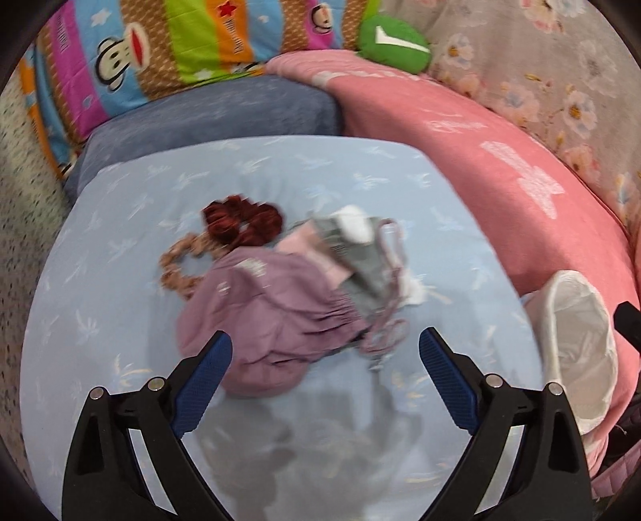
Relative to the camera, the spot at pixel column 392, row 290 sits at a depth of 188 millimetres.
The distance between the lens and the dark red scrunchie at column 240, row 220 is 229 millimetres.
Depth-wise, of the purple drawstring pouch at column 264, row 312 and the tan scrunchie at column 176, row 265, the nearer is the purple drawstring pouch.
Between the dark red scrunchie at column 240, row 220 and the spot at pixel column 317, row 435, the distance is 202 millimetres.
